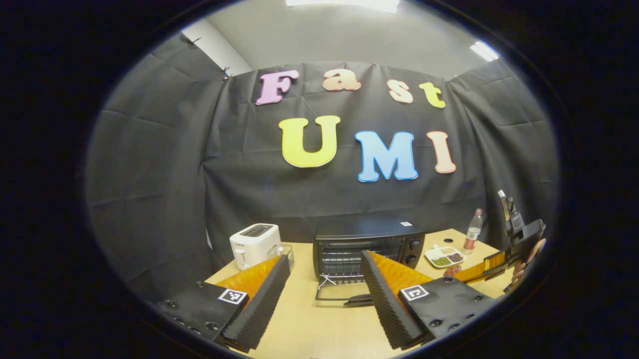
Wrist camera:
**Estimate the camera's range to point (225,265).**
805 millimeters

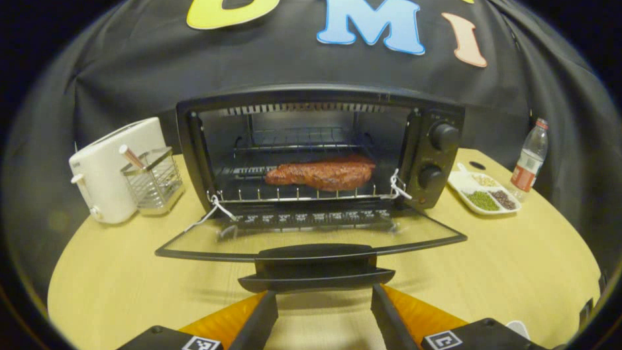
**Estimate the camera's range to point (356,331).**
145 millimeters

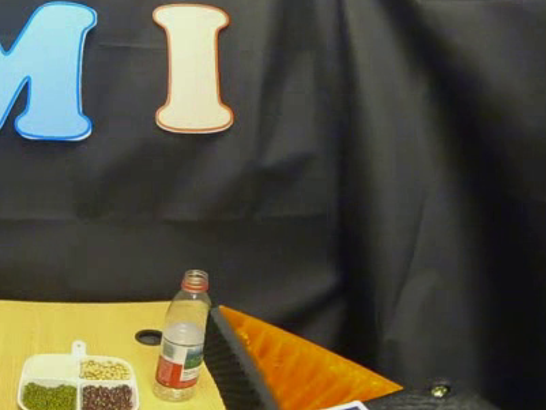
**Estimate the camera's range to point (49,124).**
650 millimeters

